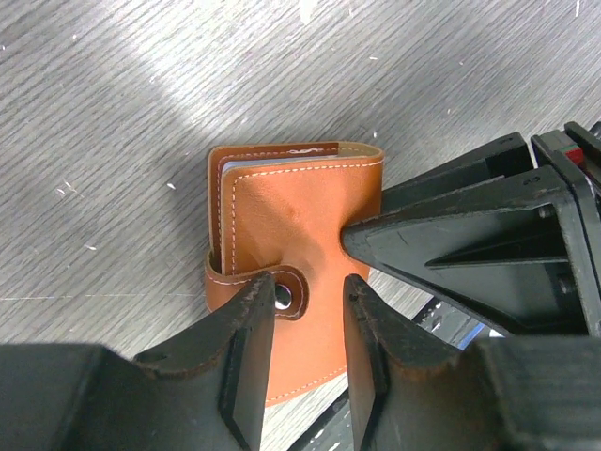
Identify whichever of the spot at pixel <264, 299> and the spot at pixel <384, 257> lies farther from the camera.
The spot at pixel <384, 257>.
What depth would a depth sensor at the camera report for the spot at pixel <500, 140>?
17.2cm.
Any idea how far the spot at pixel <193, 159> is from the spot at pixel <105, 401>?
12.3cm.
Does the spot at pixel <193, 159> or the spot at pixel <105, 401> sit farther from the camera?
The spot at pixel <193, 159>.
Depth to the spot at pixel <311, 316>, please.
16.7cm.
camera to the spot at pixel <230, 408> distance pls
6.8cm.
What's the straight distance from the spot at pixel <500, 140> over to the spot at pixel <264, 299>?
12.6cm.
